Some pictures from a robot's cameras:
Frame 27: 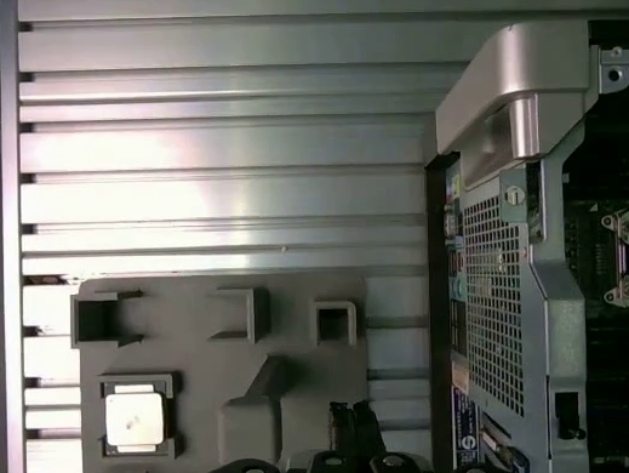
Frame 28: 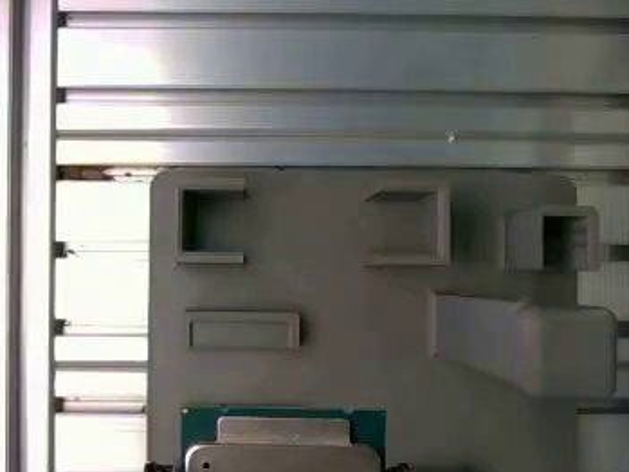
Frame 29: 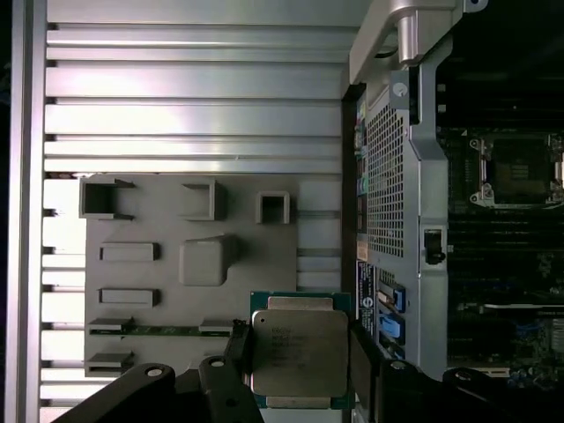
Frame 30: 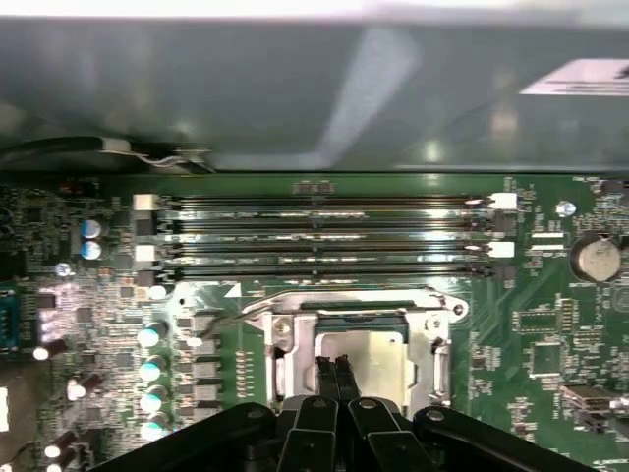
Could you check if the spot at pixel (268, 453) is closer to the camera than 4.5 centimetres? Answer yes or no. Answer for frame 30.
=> no
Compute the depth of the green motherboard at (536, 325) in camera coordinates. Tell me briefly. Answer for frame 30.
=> I'd say 18.7 centimetres.
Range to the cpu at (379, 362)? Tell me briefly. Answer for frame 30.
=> Approximately 17.5 centimetres.
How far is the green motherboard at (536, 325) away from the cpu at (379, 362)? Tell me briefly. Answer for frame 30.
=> About 8.1 centimetres apart.
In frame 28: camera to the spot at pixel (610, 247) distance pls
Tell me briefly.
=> Approximately 38.6 centimetres.
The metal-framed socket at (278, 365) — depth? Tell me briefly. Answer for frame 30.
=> Estimated at 17.7 centimetres.
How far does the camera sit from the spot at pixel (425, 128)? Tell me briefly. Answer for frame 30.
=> Somewhere near 10.5 centimetres.
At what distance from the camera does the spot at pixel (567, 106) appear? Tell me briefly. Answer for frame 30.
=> 8.5 centimetres from the camera.
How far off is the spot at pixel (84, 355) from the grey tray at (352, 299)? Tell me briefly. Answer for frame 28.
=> approx 14.0 centimetres
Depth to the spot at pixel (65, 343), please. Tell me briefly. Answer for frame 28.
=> 35.4 centimetres, roughly.
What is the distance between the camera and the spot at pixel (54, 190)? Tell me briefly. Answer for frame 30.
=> Roughly 15.3 centimetres from the viewpoint.
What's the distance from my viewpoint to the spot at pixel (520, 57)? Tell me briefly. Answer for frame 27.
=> 20.7 centimetres.
